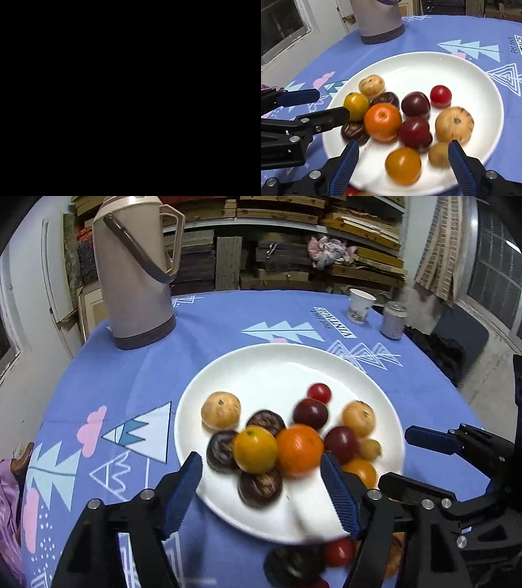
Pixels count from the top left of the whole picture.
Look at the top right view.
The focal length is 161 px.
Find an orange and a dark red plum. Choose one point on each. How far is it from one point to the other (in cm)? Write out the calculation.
Orange: at (382, 122), depth ≈ 18.6 cm
Dark red plum: at (415, 133), depth ≈ 17.0 cm
Offset across the image ≈ 3.9 cm
Depth offset = 18.6 - 17.0 = 1.6 cm
Total distance = √(offset across the image² + depth offset²) = √(3.9² + 1.6²) = 4.2 cm
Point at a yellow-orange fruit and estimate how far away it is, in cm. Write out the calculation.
Position in the image: (356, 106)
Edges: (356, 92), (356, 122)
Size in pixels = 122 - 92 = 30 px
Actual size ≈ 3.9 cm
Distance from the camera = focal length × actual size / size in pixels = 161 × 3.9 / 30 = 20.9 cm
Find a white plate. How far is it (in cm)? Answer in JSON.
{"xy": [457, 66], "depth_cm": 26.2}
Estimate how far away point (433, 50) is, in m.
0.375
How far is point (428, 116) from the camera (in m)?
0.204
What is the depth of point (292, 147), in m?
0.084
